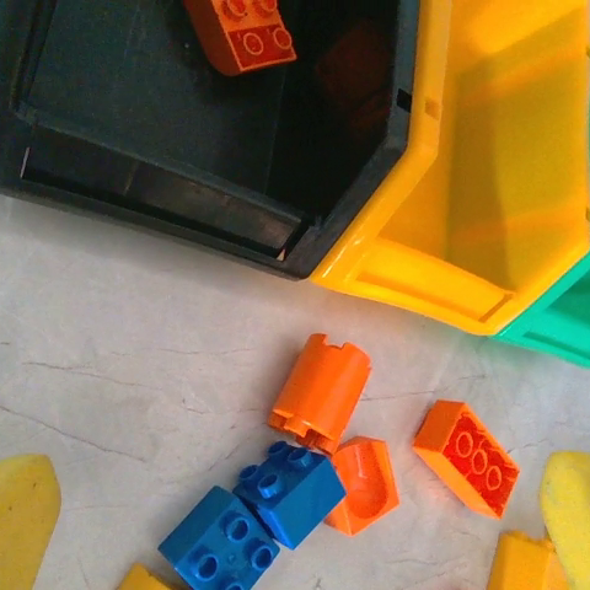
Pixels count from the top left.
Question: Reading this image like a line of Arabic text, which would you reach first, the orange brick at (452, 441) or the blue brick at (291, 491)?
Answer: The orange brick.

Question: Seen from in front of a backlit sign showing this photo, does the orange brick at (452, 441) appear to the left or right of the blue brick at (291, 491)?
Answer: Right.

